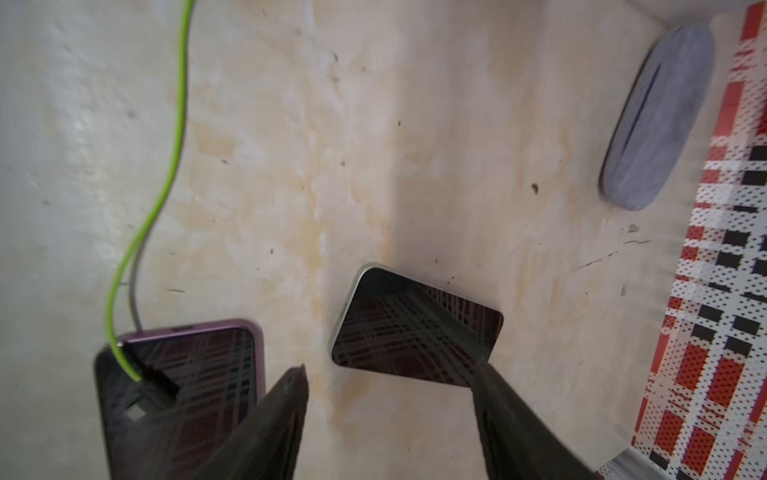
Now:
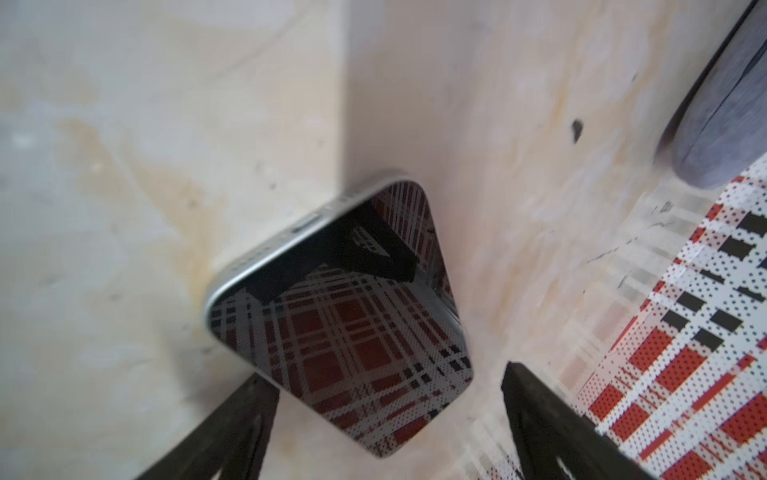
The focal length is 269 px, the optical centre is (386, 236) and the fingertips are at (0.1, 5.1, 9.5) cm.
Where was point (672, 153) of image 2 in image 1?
[604, 193]
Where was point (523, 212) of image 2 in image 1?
[517, 231]
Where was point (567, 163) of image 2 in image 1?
[535, 205]
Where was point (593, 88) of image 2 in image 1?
[538, 169]
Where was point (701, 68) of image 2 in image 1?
[606, 148]
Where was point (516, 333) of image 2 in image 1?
[538, 321]
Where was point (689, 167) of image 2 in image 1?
[614, 199]
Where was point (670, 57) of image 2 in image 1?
[579, 148]
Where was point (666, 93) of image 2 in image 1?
[586, 163]
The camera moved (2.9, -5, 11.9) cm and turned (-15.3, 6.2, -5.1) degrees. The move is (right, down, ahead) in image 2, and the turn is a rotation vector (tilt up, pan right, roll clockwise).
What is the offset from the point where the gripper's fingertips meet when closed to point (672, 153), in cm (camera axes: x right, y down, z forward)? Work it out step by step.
In image 1: (604, 193)
Lens distortion: small
Corrected for the turn = (604, 193) rotated by (15.3, -6.2, 5.1) degrees = (578, 140)
Disparity in x = 578 − 672 = -94 px
Pixels from centre = 578 − 386 = 192 px
Depth = (focal length × move right − pixels from centre × move ahead) ÷ disparity = (269 × 2.9 − 192 × 11.9) ÷ (-94) = (780.1 − 2284.8) ÷ (-94) = -1504.7 ÷ (-94) = 16.0 cm
Right of the camera ≈ 17.1 cm
Down from the camera ≈ -4.6 cm
Offset = (right, down, depth) − fingertips = (17.1, -4.6, 16.0) − (0.1, 5.1, 9.5) = (17.0, -9.7, 6.5) cm
Would the fingertips close on that exact spot? no
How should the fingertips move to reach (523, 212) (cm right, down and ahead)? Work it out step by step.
In image 1: (517, 231)
Lens distortion: small
Corrected for the turn = (517, 231) rotated by (15.3, -6.2, 5.1) degrees = (490, 170)
Disparity in y = 170 − 212 = -42 px
Pixels from centre = 170 − 236 = -66 px
Depth = (focal length × move down − pixels from centre × move ahead) ÷ disparity = (269 × (-5) − (-66) × 11.9) ÷ (-42) = (-1345 − (-785.4)) ÷ (-42) = -559.6 ÷ (-42) = 13.3 cm
Right of the camera = (x − centre x) × depth ÷ focal length = (523 − 386) × 13.3 ÷ 269 = 6.8 cm
Down from the camera = (y − centre y) × depth ÷ focal length = (212 − 236) × 13.3 ÷ 269 = -1.2 cm
Offset = (right, down, depth) − fingertips = (6.8, -1.2, 13.3) − (0.1, 5.1, 9.5) = (6.7, -6.3, 3.8) cm
Would the fingertips close on that exact spot? no
